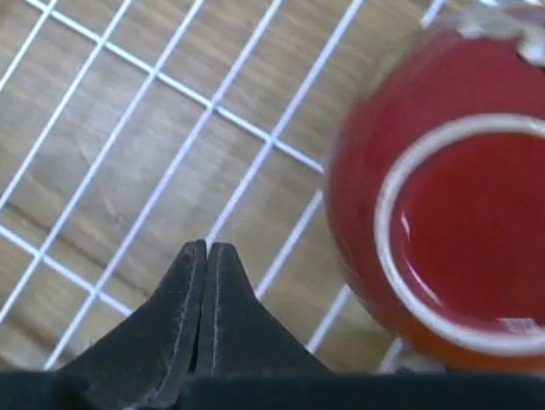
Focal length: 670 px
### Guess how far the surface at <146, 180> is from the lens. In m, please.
0.300

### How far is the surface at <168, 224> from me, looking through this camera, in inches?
11.8

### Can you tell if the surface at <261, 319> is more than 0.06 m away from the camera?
yes

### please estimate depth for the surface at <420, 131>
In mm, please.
169

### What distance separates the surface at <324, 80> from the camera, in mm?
295

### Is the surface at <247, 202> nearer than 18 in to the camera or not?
yes

